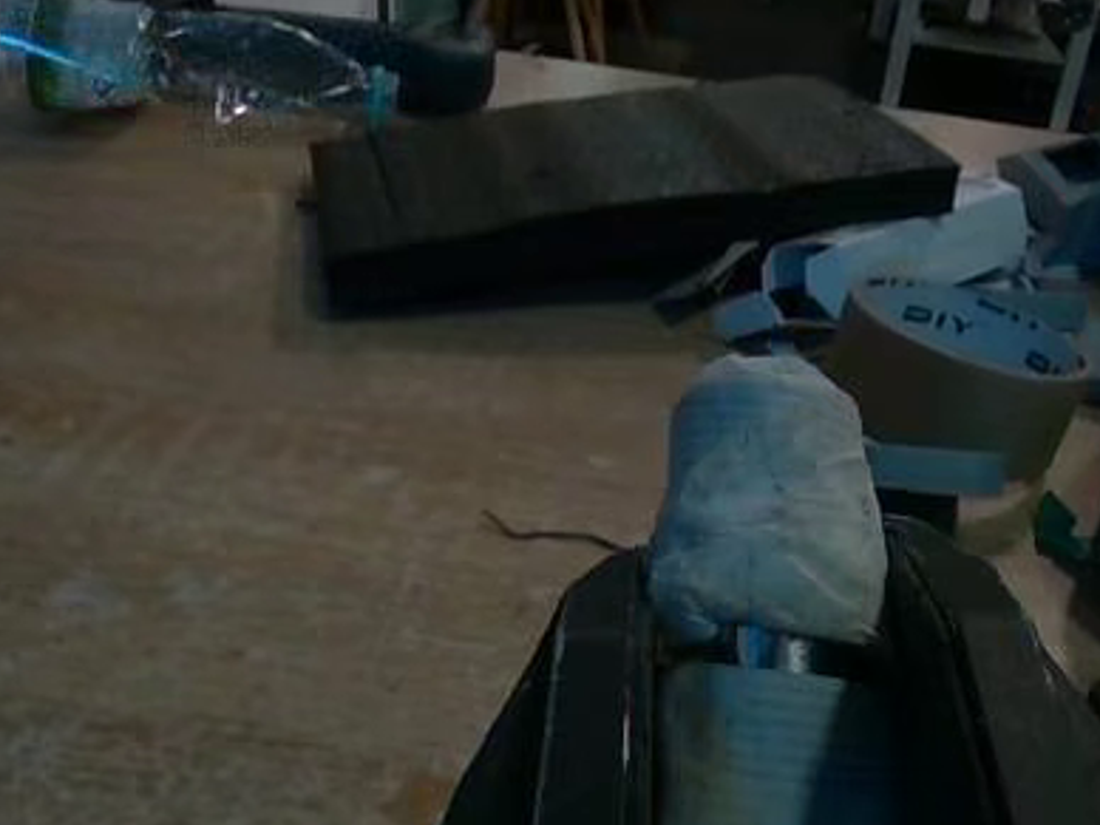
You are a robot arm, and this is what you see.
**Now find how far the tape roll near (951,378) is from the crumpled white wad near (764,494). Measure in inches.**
I get 8.6 in.

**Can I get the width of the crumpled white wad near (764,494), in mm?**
About 19 mm.

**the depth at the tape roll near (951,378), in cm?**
30.5 cm, roughly.

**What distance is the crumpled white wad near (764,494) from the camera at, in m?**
Estimated at 0.097 m.

